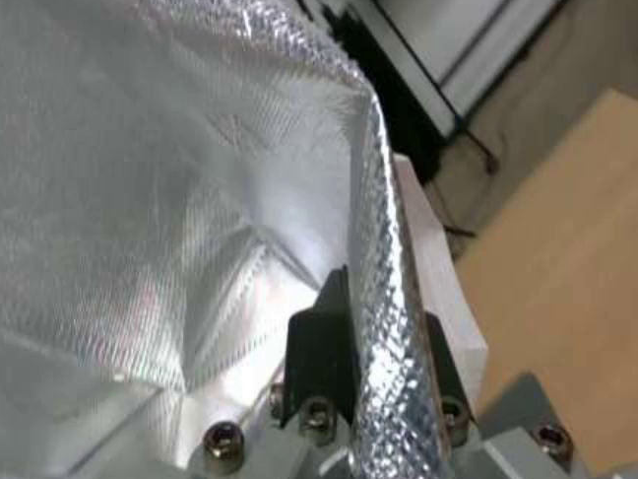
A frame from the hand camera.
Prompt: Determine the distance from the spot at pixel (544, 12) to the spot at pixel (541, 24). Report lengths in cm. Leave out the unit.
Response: 4.6

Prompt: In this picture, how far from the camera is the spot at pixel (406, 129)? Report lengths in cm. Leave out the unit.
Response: 267.9

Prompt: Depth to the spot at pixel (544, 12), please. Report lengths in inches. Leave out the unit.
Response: 101.7

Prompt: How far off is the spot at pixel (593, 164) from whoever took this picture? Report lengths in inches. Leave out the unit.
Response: 23.4

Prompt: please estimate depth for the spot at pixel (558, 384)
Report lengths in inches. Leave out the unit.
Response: 18.3

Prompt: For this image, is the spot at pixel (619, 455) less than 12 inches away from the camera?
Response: no

